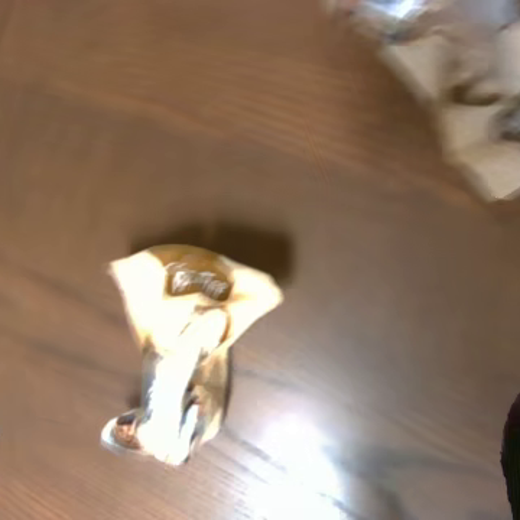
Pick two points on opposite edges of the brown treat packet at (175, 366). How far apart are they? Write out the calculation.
Real size ≈ 17.0 cm
Opposite edges: (154, 457), (203, 251)
Size in the image = √((203 − 154)² + (457 − 251)²) = 212 px
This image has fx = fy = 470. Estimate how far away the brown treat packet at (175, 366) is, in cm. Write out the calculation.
Depth = focal length × real size / size in the image = 470 × 17.0 / 212 = 37.7 cm
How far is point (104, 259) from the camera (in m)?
0.456
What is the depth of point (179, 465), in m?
0.420
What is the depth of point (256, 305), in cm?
37.2
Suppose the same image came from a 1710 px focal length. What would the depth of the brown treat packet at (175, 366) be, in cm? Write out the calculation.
Depth = focal length × real size / size in the image = 1710 × 17.0 / 212 = 137.1 cm
